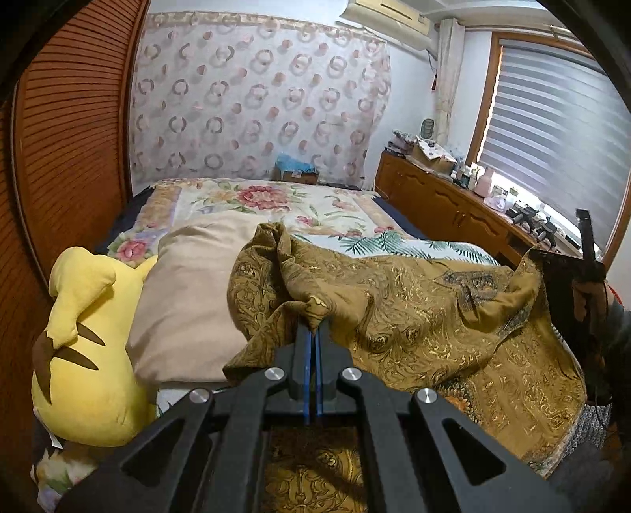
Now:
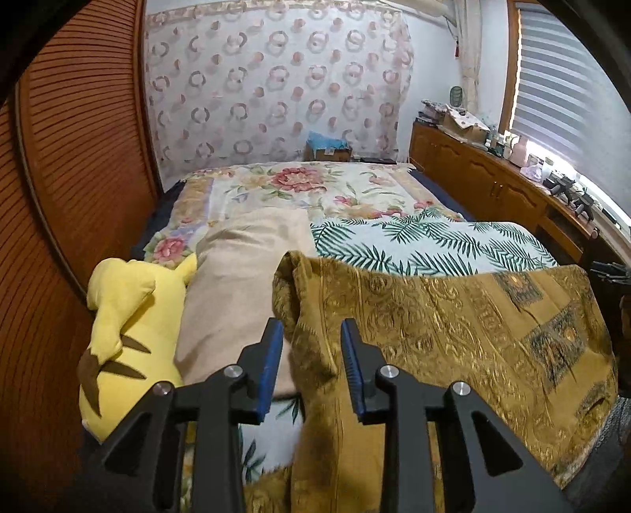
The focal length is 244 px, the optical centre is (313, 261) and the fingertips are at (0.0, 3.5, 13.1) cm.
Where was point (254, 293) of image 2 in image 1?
[211, 283]
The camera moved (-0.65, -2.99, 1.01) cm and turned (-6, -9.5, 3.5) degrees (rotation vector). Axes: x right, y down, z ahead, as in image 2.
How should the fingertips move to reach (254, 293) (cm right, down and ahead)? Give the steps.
Match in image 1: (211, 283)
Lens distortion: small
Corrected for the turn = (211, 283) rotated by (6, 9.5, -3.5) degrees = (257, 262)
Parallax in y = 262 - 293 = -31 px
Pixels from centre = 262 - 261 = 1 px
Depth = (focal length · move down - pixels from centre · move ahead) / parallax = (244 · (-2.99) - 1 · 1.01) / (-31) = (-729.56 - 1.01) / (-31) = -730.57 / (-31) = 23.6 cm
Right of the camera = (x - centre x) · depth / focal length = (254 - 313) · 23.6 / 244 = -5.7 cm
Down from the camera = (y - centre y) · depth / focal length = (293 - 261) · 23.6 / 244 = 3.1 cm
From the fingertips = (right, down, depth) - fingertips = (-5.7, 3.1, 23.6) - (0.0, 3.5, 13.1) = (-5.7, -0.4, 10.5) cm
Is that point where the fingertips would close? no
